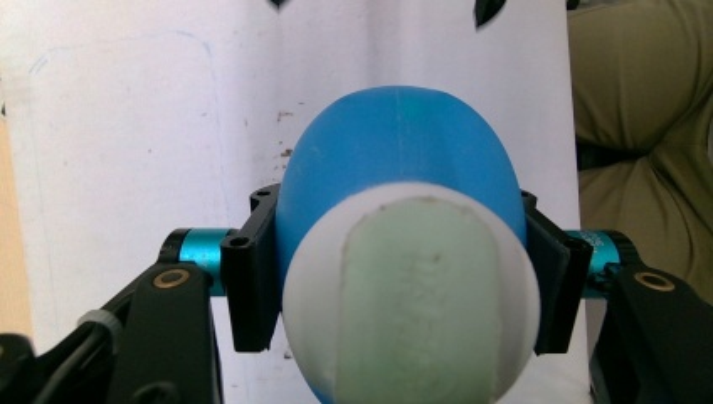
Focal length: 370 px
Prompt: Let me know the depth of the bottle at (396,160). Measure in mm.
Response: 80 millimetres

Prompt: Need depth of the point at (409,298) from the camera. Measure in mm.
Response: 62 millimetres

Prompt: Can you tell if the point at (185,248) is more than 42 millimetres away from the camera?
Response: yep

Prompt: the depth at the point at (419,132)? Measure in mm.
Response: 85 millimetres

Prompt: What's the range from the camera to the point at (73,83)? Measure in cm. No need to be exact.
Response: 33 centimetres

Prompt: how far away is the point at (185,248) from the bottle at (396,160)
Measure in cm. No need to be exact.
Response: 5 centimetres

